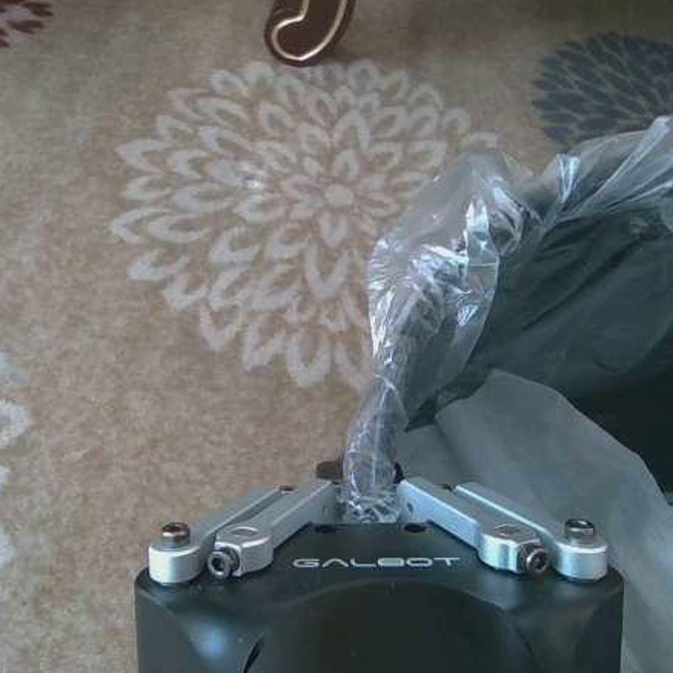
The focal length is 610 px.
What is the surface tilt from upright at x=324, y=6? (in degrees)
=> 0
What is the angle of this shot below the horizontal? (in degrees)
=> 60
